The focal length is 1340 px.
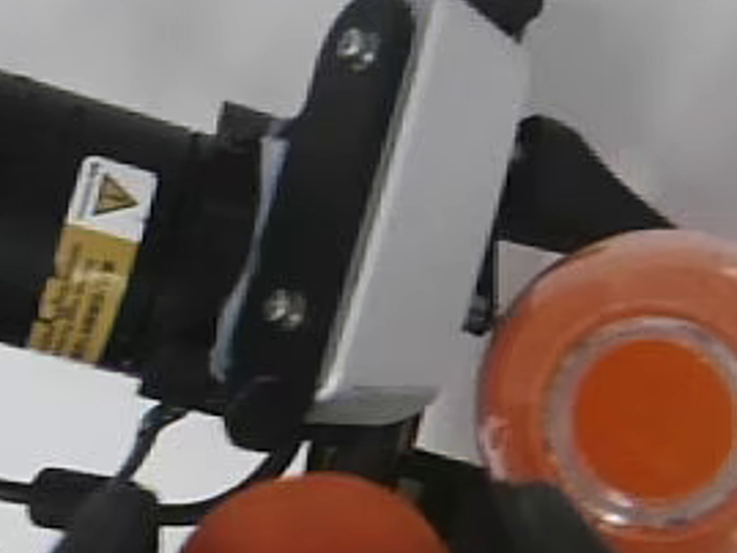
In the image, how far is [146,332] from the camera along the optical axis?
0.904 ft

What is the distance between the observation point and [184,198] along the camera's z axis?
0.898ft

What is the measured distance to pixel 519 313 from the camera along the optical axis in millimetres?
227

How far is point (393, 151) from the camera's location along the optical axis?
218 millimetres

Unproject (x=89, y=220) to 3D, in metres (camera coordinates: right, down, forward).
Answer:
(-0.056, -0.011, 0.268)

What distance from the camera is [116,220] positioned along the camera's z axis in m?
0.269

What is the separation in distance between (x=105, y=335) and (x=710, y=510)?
0.134m

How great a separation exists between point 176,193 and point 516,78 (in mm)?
80

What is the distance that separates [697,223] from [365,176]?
20.5 centimetres

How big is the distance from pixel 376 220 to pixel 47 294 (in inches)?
3.37

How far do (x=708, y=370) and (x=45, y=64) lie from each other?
1.079 ft

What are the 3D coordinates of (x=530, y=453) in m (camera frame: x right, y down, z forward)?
(0.026, 0.028, 0.214)

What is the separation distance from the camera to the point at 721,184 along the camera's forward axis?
0.399 m

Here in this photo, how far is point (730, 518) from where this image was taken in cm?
19.4

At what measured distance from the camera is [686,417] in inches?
7.41

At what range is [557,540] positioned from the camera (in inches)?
4.09

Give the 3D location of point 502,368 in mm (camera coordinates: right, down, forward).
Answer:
(22, 15, 225)
